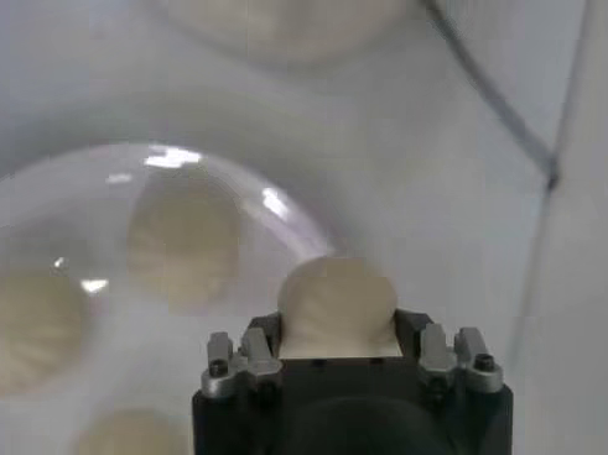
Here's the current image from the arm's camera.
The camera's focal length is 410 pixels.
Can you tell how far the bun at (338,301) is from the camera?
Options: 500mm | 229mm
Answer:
229mm
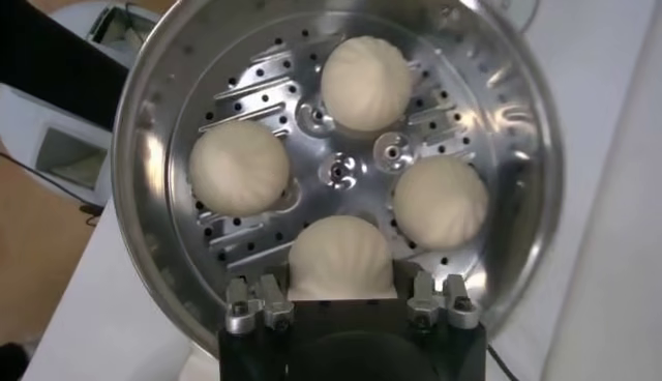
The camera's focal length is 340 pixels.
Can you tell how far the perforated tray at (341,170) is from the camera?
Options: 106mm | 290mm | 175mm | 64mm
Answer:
290mm
